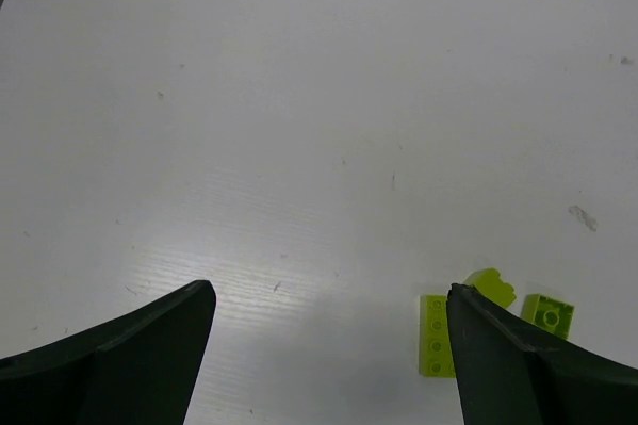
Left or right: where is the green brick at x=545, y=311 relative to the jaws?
right
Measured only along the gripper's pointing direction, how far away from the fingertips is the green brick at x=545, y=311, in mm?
91 mm
